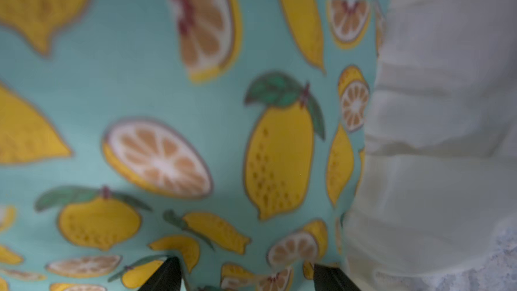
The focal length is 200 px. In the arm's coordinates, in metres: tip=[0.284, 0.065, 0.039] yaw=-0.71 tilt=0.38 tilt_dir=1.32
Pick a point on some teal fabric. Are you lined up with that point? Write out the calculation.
Teal fabric: pixel (72, 78)
Spot straight below the gripper: (240, 269)
Error right in the picture ~ -0.033 m
Error up in the picture ~ 0.073 m
Picture right, in the arm's axes = (cos(yaw), sin(yaw)) = (cos(-0.71), sin(-0.71)) = (0.758, -0.652)
Picture up, in the arm's axes = (-sin(yaw), cos(yaw)) = (0.652, 0.758)
Move = error right * picture right + error up * picture up = -0.033 * (0.758, -0.652) + 0.073 * (0.652, 0.758) = (0.023, 0.077) m
New position = tip + move = (0.284, 0.065) + (0.023, 0.077) = (0.307, 0.142) m
Length of the move = sqrt(0.023**2 + 0.077**2) = 0.080 m
Lined up (within 0.02 m)? 0.080 >= 0.02, so no
